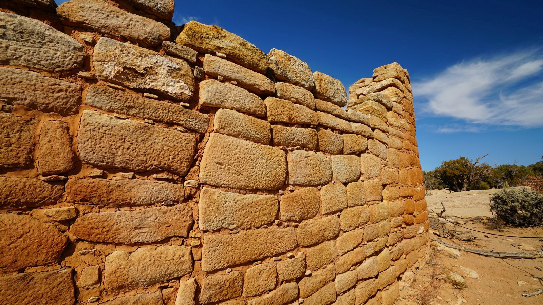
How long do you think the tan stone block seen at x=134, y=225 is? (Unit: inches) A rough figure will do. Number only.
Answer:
15
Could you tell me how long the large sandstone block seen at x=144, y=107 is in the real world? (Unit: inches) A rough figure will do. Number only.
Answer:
17
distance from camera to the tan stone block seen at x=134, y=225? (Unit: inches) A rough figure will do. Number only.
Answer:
32
